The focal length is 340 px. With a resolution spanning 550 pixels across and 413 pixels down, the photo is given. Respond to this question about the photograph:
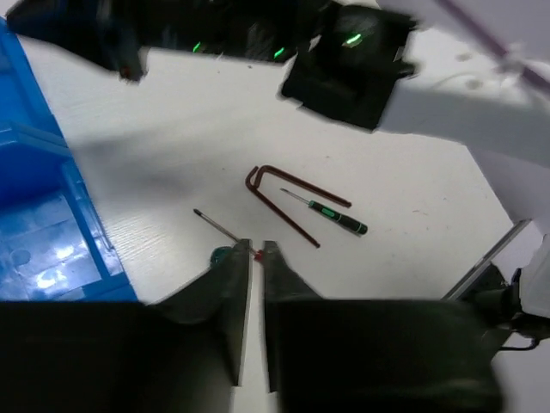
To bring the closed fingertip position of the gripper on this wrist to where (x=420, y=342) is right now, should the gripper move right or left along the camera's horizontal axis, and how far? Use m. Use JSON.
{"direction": "right", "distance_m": 0.019}

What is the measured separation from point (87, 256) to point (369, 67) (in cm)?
33.7

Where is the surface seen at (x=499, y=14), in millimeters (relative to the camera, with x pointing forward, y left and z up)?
(623, -432, 365)

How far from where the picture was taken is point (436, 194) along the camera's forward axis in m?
0.62

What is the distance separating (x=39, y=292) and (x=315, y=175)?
0.39m

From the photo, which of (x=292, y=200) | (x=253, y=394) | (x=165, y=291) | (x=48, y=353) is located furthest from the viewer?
(x=292, y=200)

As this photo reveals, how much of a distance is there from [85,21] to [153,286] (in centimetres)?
26.8

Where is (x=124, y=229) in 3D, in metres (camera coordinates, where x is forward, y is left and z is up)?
(0.392, 0.168, -0.023)

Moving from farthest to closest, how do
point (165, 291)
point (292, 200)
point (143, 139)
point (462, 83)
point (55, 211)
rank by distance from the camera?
point (292, 200) → point (143, 139) → point (55, 211) → point (462, 83) → point (165, 291)

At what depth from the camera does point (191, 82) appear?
486 mm

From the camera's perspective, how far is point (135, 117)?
17.24 inches

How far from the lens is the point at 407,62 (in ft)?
0.74

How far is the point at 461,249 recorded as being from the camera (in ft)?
2.00

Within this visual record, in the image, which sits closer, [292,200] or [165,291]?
[165,291]

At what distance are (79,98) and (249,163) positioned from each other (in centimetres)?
23.1

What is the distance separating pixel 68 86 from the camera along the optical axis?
416 mm

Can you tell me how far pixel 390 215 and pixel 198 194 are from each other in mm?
321

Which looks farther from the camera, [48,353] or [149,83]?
[149,83]

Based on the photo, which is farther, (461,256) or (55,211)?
(461,256)

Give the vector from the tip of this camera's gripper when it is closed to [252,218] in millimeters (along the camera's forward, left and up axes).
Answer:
(312, 17, 6)

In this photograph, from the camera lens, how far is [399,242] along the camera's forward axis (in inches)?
21.80

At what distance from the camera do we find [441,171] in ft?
2.13

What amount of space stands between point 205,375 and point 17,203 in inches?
14.65

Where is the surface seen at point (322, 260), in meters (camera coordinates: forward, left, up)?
(0.486, -0.078, -0.072)

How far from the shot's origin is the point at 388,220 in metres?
0.56

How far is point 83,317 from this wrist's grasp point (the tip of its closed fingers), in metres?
0.11

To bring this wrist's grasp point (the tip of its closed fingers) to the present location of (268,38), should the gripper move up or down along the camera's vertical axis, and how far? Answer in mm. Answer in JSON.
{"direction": "up", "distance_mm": 138}
